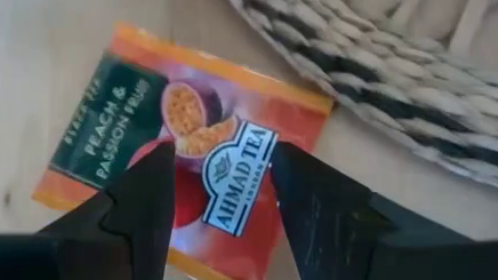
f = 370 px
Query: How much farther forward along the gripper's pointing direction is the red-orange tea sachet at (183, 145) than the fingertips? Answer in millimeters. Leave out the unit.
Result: 17
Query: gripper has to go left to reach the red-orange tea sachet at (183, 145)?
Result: yes
